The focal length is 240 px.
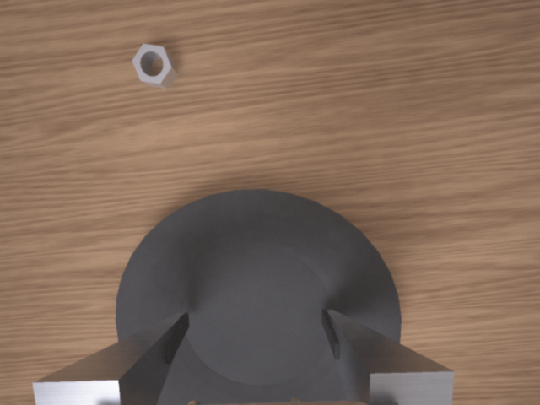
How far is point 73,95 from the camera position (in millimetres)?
149

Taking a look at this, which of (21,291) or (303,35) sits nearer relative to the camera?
(303,35)

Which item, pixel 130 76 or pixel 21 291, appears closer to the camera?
pixel 130 76

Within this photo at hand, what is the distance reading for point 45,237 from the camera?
0.164 m

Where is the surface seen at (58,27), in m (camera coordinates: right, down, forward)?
(-0.124, -0.102, 0.143)

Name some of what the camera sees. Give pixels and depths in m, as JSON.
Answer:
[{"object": "plate", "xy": [255, 295], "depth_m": 0.161}, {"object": "nut", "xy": [146, 62], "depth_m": 0.140}]

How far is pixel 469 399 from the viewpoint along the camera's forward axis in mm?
173

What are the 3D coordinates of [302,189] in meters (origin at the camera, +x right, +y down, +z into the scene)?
(0.020, -0.008, 0.153)

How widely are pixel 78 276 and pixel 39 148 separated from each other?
3.43 inches

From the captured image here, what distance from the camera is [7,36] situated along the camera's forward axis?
0.144m

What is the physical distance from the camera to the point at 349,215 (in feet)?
0.508

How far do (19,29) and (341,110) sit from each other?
19.5 centimetres

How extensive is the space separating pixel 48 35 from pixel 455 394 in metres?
0.352

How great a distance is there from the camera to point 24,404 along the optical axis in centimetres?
18.7

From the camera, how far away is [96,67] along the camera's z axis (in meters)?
0.146

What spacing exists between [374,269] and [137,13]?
20.3 centimetres

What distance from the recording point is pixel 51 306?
0.173 m
